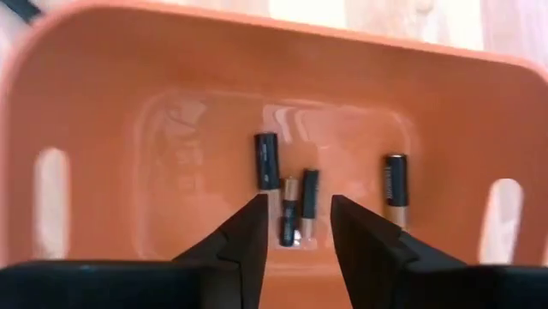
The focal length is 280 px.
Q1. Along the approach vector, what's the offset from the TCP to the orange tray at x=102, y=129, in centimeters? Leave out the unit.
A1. 3.6

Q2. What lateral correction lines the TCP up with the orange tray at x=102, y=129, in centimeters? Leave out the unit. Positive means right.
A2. -9.6

